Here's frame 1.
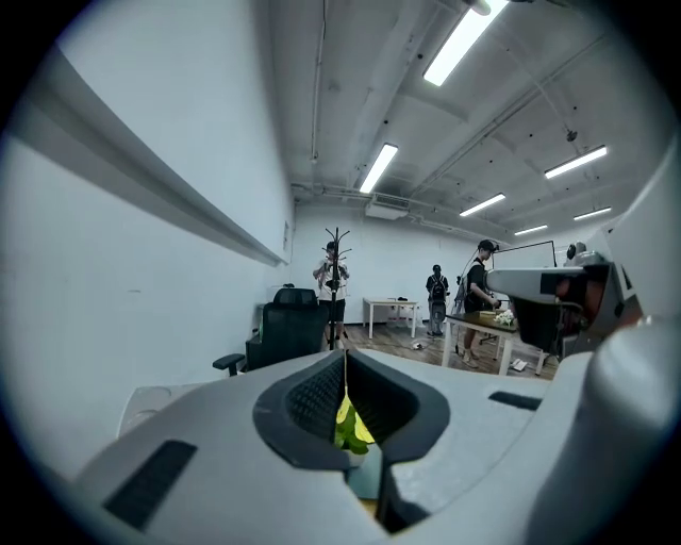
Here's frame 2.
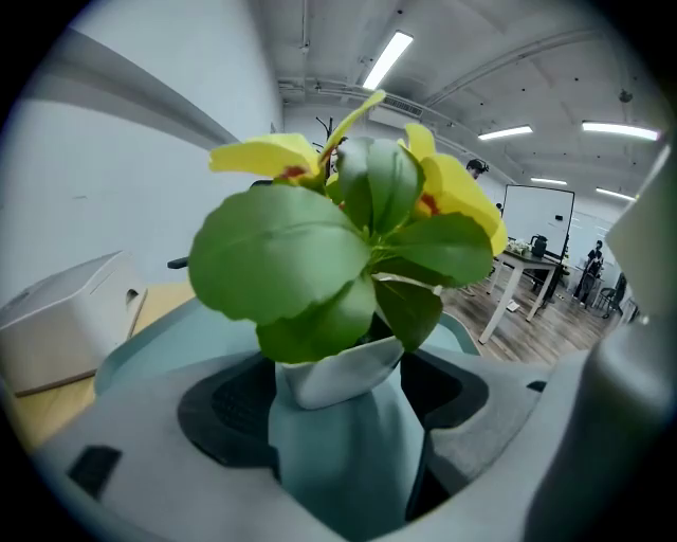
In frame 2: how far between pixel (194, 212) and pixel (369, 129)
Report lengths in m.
Straight line: 3.86 m.
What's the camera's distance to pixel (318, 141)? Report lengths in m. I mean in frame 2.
Pixel (318, 141) sits about 2.92 m away.
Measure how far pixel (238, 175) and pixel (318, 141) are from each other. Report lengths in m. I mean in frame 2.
I'd say 2.28 m.
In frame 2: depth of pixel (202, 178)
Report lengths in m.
0.94 m or so.
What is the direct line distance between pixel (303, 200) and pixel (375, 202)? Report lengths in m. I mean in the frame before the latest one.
I get 1.79 m.
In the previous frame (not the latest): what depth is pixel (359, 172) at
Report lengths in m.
That's 2.85 m.
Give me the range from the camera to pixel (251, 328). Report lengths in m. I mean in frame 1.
Around 1.82 m.
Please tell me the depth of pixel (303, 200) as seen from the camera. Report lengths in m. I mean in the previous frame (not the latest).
Estimated at 3.90 m.
